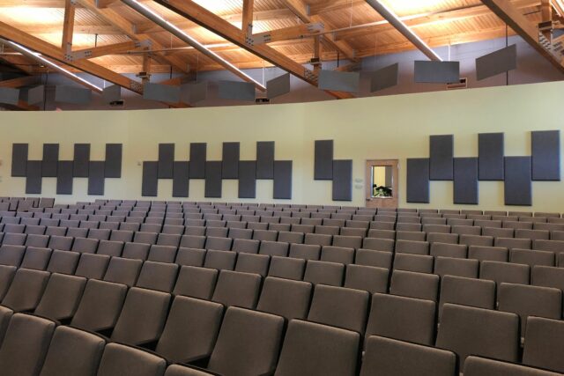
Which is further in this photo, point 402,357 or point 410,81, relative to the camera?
point 410,81

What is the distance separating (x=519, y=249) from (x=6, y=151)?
13546 millimetres

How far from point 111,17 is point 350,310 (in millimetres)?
9910

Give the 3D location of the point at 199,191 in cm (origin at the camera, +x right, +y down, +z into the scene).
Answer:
(-219, 9, 1155)

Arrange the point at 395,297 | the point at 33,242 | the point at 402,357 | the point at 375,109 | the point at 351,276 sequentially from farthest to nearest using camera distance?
the point at 375,109 → the point at 33,242 → the point at 351,276 → the point at 395,297 → the point at 402,357

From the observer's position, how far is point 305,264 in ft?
11.4

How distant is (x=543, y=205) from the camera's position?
8344 mm

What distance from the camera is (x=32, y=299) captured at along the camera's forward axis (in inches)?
119

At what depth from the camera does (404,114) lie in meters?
9.62

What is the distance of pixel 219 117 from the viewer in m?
11.6

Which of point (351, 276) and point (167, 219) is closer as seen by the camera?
point (351, 276)

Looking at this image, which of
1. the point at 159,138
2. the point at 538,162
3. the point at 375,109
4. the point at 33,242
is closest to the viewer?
the point at 33,242

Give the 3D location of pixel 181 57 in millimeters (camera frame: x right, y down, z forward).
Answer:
(-2915, -3801, 12656)

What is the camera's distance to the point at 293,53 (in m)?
11.6

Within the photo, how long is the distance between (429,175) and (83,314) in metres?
8.04

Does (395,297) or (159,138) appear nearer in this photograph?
(395,297)

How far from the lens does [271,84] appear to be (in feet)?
35.7

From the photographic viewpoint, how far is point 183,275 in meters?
3.24

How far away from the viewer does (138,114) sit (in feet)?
40.1

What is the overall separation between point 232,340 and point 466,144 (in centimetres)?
819

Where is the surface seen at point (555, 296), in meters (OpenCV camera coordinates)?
(1.59, 0.63, 2.53)

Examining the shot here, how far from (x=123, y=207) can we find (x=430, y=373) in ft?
26.7

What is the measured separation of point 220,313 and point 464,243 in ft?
10.4
